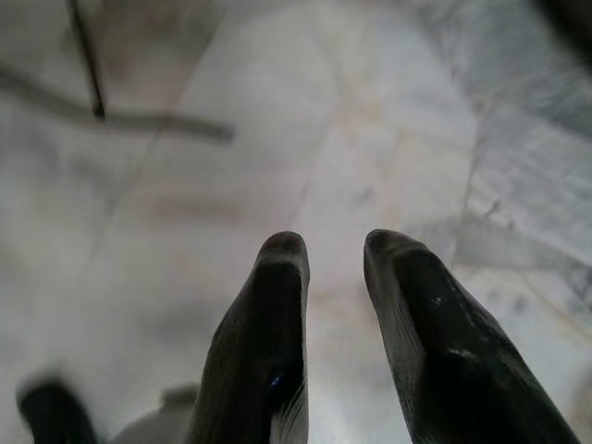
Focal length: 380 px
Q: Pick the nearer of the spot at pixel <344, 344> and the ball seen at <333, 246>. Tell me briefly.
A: I don't see any ball in this image.
Q: How far does the pale marble floor seen at <278, 121> sit from the spot at pixel <569, 165>, in m? Use a full sentence.
A: As the crow flies, the spot at pixel <569, 165> to the pale marble floor seen at <278, 121> is 0.657 metres.
Q: Please compute the straight-line distance between the spot at pixel <282, 91> and the spot at pixel <117, 60>. Measure in m. Use a full sentence.
A: As the crow flies, the spot at pixel <282, 91> to the spot at pixel <117, 60> is 0.399 metres.
